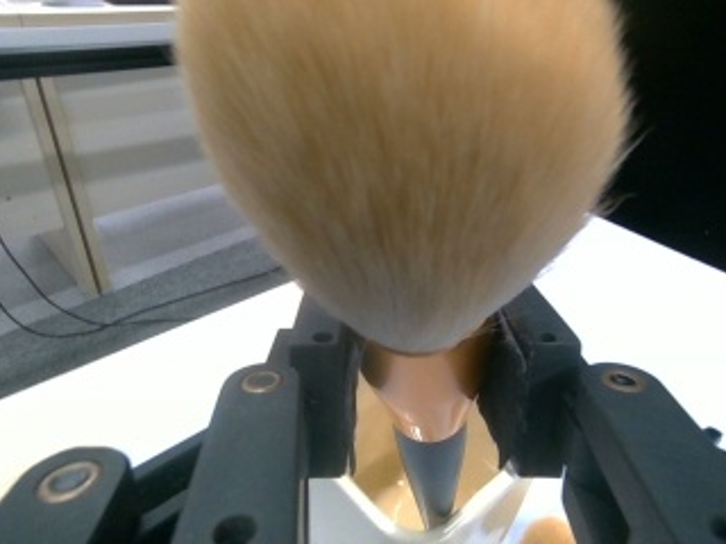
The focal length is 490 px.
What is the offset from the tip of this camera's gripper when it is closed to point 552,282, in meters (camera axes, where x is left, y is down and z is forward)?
(-0.164, 0.002, 0.339)

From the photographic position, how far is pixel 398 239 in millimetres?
57

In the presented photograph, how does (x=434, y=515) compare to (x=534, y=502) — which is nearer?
(x=434, y=515)

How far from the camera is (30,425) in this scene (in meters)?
0.311

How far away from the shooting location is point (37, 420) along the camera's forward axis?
0.315m

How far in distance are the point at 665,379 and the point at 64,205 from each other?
133.0cm

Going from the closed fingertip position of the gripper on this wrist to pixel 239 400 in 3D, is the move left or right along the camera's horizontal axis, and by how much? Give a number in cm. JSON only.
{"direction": "left", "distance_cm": 2.8}

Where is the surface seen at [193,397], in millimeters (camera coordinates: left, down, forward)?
(115, 86, 336)

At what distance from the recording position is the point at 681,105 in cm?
84.4

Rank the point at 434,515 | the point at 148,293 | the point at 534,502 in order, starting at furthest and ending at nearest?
the point at 148,293, the point at 534,502, the point at 434,515

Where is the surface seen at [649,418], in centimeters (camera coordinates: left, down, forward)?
(-3.6, 1.8, 6.0)

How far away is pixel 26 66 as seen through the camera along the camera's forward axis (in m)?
0.736

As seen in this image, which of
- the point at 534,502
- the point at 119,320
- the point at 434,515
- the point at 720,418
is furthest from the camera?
the point at 119,320

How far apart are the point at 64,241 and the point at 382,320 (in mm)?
1501

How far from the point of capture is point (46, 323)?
51.77 inches

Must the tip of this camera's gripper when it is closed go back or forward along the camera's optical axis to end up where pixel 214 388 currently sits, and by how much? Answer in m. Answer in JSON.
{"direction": "forward", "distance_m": 0.232}

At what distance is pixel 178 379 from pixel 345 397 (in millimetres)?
305

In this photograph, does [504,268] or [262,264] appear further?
[262,264]

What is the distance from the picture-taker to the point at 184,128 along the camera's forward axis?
1.350 meters

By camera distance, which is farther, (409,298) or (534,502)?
(534,502)

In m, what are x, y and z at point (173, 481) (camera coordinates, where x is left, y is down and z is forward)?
(0.025, 0.028, 0.065)

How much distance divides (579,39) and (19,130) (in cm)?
133.0

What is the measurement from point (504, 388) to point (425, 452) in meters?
0.021

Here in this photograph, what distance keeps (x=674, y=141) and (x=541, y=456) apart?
991mm

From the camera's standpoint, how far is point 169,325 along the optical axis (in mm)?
1367

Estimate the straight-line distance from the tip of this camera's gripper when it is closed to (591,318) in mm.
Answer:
350

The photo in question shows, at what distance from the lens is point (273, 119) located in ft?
0.171
